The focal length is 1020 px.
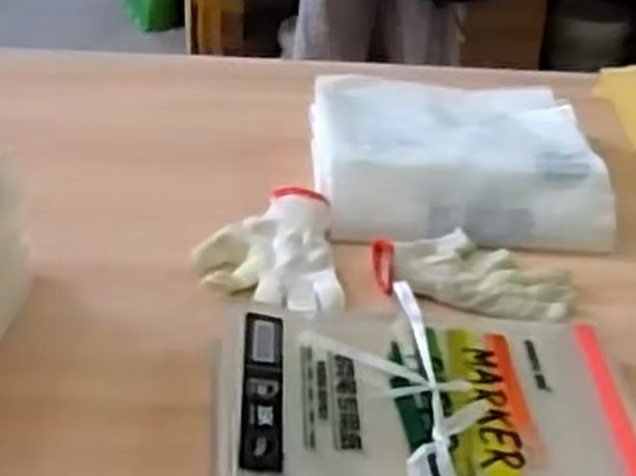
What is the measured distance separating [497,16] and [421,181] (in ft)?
6.05

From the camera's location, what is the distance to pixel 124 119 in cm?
127.5

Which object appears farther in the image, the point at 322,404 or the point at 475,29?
the point at 475,29

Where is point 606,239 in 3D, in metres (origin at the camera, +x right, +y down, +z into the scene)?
(0.293, 0.001, 1.051)

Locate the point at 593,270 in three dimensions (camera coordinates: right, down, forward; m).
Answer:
(0.273, 0.032, 1.028)

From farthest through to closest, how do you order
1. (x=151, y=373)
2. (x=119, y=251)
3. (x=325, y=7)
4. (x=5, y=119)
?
(x=325, y=7)
(x=5, y=119)
(x=119, y=251)
(x=151, y=373)

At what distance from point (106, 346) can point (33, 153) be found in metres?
0.36

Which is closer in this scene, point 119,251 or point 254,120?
point 119,251

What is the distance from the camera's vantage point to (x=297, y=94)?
1365mm

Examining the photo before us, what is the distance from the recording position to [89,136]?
1.21 meters

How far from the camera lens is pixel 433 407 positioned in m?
0.78

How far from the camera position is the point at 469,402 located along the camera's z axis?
31.77 inches

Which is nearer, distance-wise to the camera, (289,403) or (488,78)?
(289,403)

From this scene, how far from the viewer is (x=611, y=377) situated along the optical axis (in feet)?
2.79

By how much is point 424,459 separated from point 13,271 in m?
0.38

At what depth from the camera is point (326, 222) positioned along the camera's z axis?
1.03 meters

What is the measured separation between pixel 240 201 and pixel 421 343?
0.35 metres

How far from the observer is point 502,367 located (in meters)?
0.85

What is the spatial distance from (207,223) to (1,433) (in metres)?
0.39

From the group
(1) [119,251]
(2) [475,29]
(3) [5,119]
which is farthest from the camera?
(2) [475,29]

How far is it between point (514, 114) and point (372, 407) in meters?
0.52

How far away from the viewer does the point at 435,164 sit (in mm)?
1048

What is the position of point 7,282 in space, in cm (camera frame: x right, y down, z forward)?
(-25.9, 3.7, 84.6)
